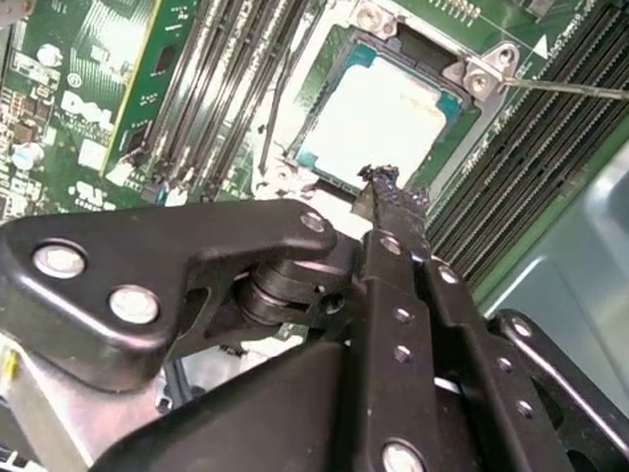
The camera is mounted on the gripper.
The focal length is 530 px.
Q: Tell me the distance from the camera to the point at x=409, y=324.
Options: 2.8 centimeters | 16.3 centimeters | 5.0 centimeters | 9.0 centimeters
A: 9.0 centimeters
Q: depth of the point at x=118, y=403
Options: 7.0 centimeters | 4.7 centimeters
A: 7.0 centimeters
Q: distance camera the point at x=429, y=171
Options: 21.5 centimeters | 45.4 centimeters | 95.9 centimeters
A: 21.5 centimeters
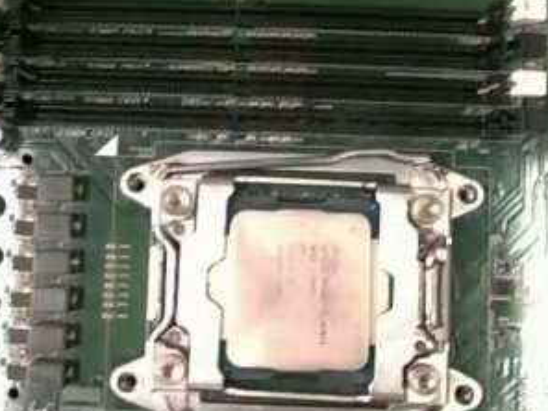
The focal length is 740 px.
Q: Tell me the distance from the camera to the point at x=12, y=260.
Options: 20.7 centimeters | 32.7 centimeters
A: 20.7 centimeters
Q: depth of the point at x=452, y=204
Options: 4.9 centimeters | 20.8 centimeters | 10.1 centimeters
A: 20.8 centimeters
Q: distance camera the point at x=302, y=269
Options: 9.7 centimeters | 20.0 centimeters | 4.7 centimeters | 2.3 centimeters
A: 20.0 centimeters
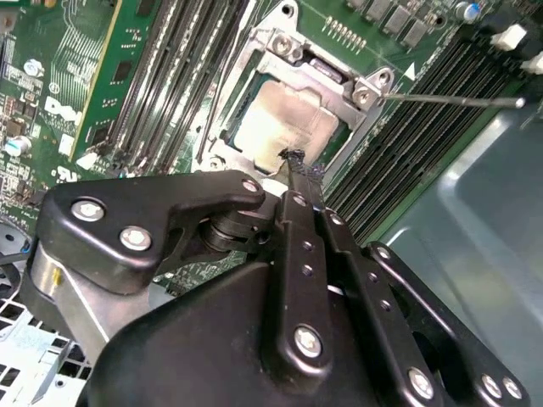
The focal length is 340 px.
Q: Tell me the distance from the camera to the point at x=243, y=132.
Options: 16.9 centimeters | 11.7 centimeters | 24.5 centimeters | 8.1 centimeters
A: 16.9 centimeters
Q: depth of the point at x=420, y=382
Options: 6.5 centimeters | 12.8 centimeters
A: 6.5 centimeters
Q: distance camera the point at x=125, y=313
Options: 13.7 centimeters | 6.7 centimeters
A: 6.7 centimeters
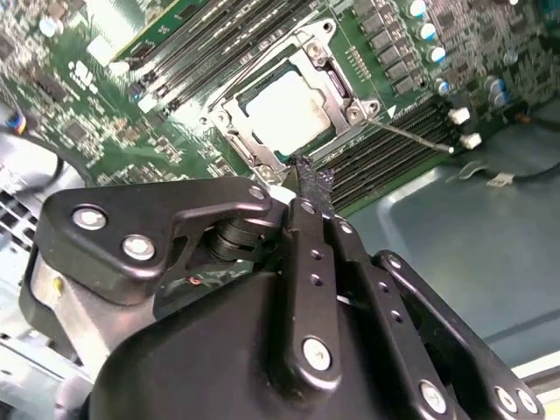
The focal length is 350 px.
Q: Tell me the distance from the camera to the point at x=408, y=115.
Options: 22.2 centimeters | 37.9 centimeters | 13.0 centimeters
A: 22.2 centimeters
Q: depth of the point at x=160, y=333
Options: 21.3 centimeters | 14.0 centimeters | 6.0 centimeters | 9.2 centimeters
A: 6.0 centimeters
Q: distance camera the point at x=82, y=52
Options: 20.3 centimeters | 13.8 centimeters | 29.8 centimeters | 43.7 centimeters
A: 20.3 centimeters
